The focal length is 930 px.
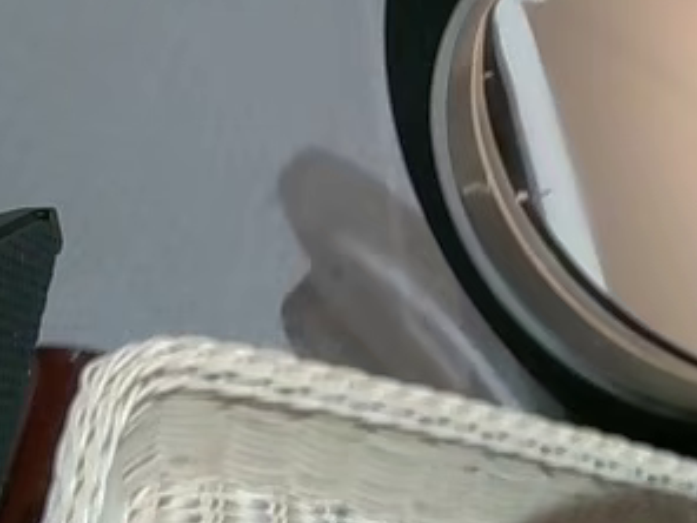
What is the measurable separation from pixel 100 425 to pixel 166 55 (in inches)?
25.34

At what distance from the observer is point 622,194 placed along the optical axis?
0.413 m

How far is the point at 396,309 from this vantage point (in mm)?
804

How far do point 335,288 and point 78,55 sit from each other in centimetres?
32.8

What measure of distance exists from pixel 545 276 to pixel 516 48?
0.110 meters

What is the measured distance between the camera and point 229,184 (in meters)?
0.820

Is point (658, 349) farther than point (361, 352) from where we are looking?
No

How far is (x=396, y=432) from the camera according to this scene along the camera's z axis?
12.81 inches

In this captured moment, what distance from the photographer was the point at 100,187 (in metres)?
0.777

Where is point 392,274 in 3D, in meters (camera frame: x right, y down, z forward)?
(0.038, 0.010, 0.822)

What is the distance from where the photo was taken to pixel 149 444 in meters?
0.310

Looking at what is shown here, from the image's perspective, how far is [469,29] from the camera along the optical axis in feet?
1.417

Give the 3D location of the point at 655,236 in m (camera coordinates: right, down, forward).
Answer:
(0.135, -0.011, 0.410)

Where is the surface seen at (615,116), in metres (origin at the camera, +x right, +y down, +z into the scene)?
(0.119, -0.064, 0.409)

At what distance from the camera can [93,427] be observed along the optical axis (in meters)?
0.298

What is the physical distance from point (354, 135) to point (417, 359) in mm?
241

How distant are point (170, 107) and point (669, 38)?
21.82 inches

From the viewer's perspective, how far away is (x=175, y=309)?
738 millimetres

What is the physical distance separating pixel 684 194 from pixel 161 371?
0.767 ft
